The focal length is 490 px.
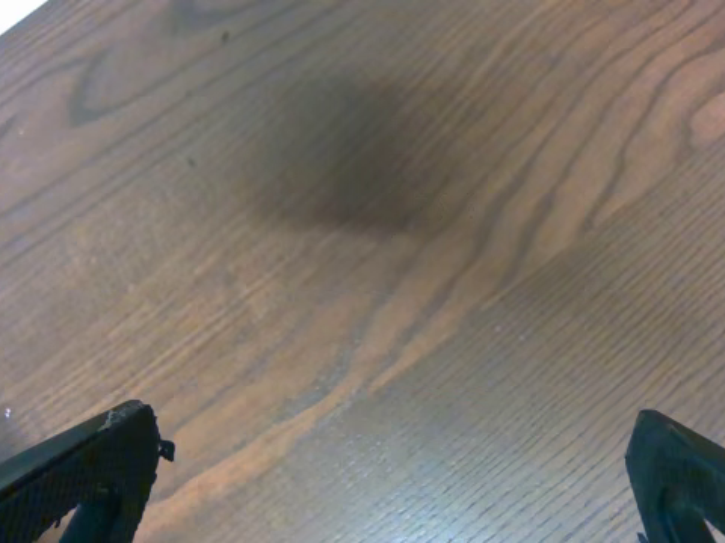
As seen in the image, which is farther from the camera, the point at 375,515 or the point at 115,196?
the point at 115,196

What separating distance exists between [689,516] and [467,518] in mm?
184

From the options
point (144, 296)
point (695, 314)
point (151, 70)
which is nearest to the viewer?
point (695, 314)

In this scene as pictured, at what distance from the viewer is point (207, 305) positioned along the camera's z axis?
28.9cm

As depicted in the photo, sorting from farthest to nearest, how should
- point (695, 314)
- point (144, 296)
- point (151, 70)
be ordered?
point (151, 70) > point (144, 296) > point (695, 314)

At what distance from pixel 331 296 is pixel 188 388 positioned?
0.318 feet

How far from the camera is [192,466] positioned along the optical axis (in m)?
0.273

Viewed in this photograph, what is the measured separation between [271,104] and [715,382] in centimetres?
29.0

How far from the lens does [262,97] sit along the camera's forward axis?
1.008 feet

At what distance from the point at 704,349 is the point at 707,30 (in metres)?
0.179

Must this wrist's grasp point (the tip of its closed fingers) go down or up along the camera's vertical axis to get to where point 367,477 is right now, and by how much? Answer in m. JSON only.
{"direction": "down", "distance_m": 0.073}

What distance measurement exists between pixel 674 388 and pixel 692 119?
0.146 m

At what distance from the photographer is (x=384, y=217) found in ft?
0.916

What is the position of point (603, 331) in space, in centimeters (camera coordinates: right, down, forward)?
(12.5, 3.1, 24.7)

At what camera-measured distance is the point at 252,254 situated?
0.289 metres

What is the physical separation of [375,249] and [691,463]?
0.213 meters

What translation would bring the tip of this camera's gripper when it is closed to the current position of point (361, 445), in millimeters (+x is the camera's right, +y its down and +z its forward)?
(-5, 58, 164)

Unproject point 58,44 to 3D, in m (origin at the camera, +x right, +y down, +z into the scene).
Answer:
(-0.208, -0.156, 0.342)

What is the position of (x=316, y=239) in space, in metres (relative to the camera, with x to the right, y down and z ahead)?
(-0.026, -0.019, 0.284)

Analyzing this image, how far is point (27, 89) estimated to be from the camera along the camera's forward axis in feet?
1.115

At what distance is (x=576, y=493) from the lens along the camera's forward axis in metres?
0.236

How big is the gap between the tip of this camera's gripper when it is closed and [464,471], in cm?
17.4

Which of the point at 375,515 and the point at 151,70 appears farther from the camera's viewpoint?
the point at 151,70

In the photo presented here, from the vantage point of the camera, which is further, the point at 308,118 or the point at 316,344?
the point at 308,118

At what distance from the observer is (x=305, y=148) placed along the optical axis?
0.296 metres

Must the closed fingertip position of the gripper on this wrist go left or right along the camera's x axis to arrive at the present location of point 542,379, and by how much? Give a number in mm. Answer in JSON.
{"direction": "right", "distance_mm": 89}

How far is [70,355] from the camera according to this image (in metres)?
0.299
